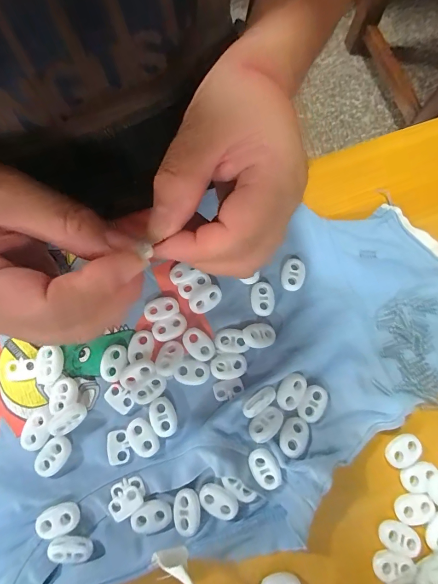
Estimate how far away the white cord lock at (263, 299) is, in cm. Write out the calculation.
Endpoints: (262, 281), (262, 316)
True span ≈ 2.3 cm
Span in pixels = 316 − 281 = 35 px
Focal length ≈ 330 px
Depth = focal length × true span / span in pixels = 330 × 2.3 / 35 = 21.7 cm
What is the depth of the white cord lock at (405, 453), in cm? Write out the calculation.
Endpoints: (384, 451), (422, 451)
True span ≈ 2.2 cm
Span in pixels = 422 − 384 = 38 px
Depth = focal length × true span / span in pixels = 330 × 2.2 / 38 = 19.1 cm
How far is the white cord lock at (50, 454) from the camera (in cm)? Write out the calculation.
Endpoints: (68, 438), (38, 474)
True span ≈ 2.7 cm
Span in pixels = √((68 − 38)² + (474 − 438)²) = 47 px
Depth = focal length × true span / span in pixels = 330 × 2.7 / 47 = 19.0 cm
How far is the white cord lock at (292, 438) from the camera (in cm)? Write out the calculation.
Endpoints: (294, 417), (294, 458)
True span ≈ 2.4 cm
Span in pixels = 458 − 417 = 41 px
Depth = focal length × true span / span in pixels = 330 × 2.4 / 41 = 19.3 cm
